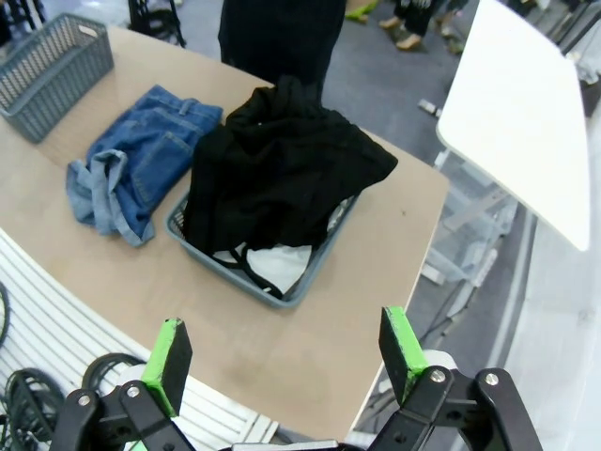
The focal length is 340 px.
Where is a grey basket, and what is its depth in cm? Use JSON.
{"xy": [32, 94], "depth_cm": 48.9}
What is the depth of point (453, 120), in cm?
79.1
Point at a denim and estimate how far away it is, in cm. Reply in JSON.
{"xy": [141, 157], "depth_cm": 55.6}
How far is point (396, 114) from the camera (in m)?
1.91
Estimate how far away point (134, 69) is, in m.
0.69
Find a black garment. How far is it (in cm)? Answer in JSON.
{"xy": [274, 171], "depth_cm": 49.3}
